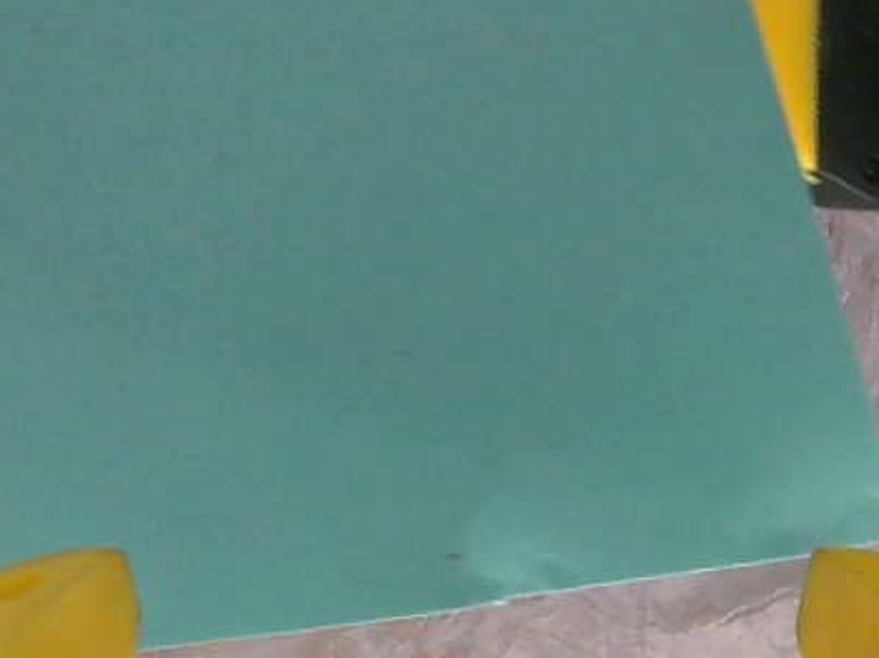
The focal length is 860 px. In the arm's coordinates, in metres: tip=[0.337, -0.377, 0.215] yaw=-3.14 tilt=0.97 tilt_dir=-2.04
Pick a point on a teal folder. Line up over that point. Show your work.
Teal folder: pixel (389, 251)
Spot straight below the gripper: (100, 605)
Gap right in the picture ≈ 0.013 m
Gap up in the picture ≈ 0.060 m
Picture right, in the arm's axes = (cos(yaw), sin(yaw)) = (cos(-3.14), sin(-3.14)) = (-1.000, -0.002)
Picture up, in the arm's axes = (-sin(yaw), cos(yaw)) = (0.002, -1.000)
Move = gap right · picture right + gap up · picture up = 0.013 · (-1.000, -0.002) + 0.060 · (0.002, -1.000) = (-0.013, -0.060) m
New position = tip + move = (0.337, -0.377) + (-0.013, -0.060) = (0.324, -0.437) m
Distance to move = √((-0.013)² + (-0.060)²) = 0.061 m
Lined up before the move (within 0.02 m)? 0.061 ≥ 0.02, so no
